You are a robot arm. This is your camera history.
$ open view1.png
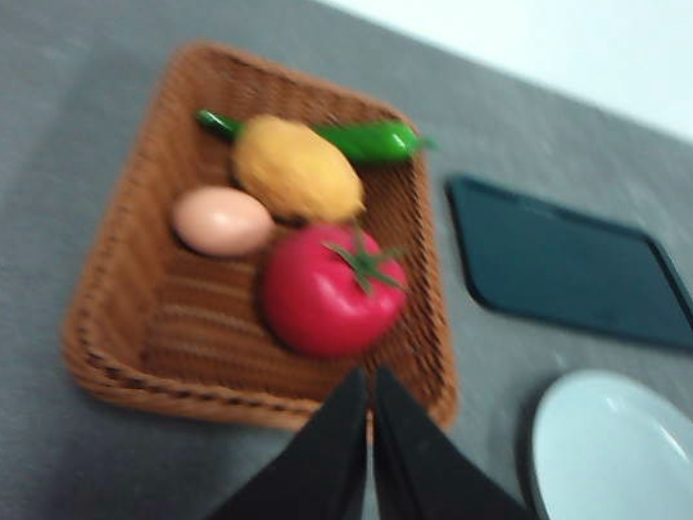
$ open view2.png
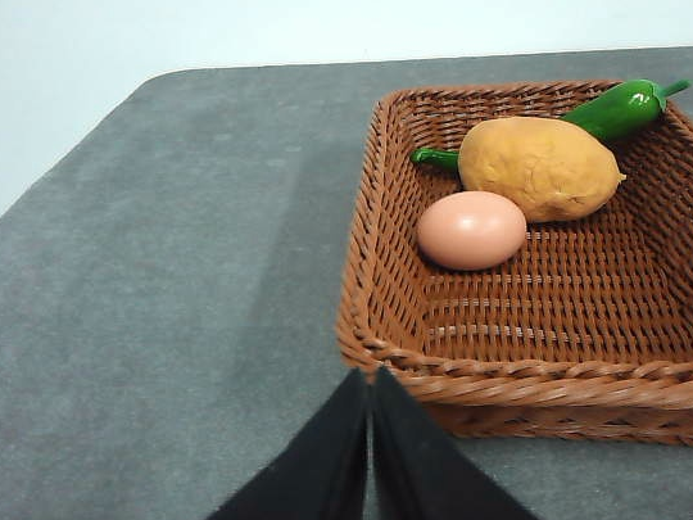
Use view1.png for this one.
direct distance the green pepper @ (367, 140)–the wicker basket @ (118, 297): 215 mm
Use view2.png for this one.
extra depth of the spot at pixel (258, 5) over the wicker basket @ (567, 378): 469 mm
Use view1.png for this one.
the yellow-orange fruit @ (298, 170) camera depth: 377 mm
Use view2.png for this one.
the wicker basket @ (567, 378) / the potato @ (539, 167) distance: 161 mm
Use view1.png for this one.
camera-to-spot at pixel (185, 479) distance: 296 mm
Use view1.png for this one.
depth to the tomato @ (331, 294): 307 mm
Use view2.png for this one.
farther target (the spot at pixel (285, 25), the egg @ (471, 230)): The spot at pixel (285, 25)
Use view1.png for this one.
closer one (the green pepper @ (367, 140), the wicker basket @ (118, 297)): The wicker basket
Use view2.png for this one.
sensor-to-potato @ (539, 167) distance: 320 mm
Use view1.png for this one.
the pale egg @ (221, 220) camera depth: 347 mm
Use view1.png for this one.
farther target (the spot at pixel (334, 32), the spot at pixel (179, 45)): The spot at pixel (334, 32)
